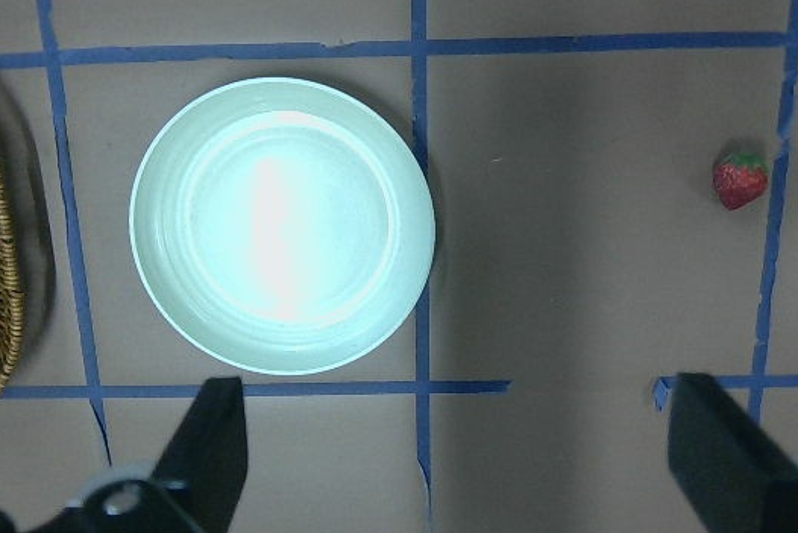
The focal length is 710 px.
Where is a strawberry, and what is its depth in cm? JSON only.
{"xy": [742, 172], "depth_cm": 44.1}
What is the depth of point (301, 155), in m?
0.460
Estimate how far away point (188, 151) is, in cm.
45.3
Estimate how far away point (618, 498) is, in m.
0.529
